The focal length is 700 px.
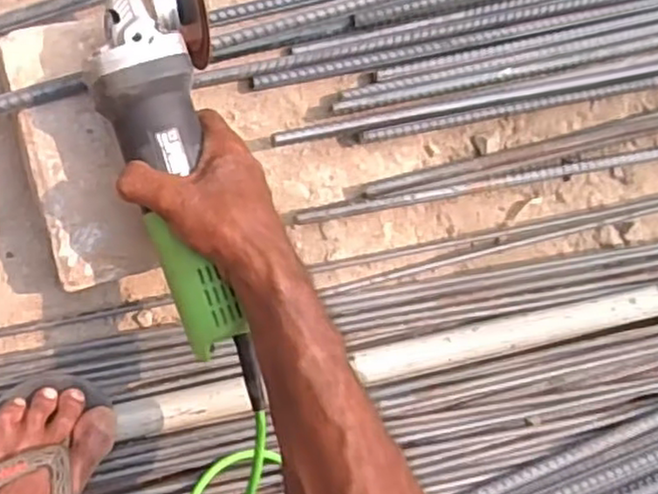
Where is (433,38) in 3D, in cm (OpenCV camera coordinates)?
(9.6, -20.3, 69.5)

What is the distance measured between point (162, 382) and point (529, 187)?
42.9cm

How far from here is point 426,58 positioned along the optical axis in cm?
69.3

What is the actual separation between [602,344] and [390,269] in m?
0.23

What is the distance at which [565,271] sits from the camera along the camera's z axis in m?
0.78

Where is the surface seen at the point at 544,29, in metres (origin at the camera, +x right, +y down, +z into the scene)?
(0.207, -0.218, 0.730)

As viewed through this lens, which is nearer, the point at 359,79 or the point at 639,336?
the point at 359,79

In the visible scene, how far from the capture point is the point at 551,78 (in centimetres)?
73.1

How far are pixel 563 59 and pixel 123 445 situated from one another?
557mm

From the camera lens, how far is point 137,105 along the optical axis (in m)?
0.45

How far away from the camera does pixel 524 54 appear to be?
0.72 m

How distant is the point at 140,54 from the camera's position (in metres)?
0.44

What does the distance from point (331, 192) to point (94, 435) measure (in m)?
0.30

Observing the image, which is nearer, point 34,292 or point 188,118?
point 188,118

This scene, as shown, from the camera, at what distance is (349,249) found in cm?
67.6

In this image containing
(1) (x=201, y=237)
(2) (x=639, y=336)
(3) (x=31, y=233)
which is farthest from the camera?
(2) (x=639, y=336)

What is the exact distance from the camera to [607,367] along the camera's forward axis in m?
0.77

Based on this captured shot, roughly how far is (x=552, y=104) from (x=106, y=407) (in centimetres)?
51.8

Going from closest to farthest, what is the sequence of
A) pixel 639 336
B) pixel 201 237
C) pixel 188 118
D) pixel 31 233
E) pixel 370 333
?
pixel 201 237 < pixel 188 118 < pixel 31 233 < pixel 370 333 < pixel 639 336

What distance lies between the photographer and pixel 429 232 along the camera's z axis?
2.365 ft

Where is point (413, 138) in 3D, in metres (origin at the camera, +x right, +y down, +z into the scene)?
(0.078, -0.109, 0.712)

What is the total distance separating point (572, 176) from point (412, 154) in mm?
185

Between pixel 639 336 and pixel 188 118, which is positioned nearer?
pixel 188 118
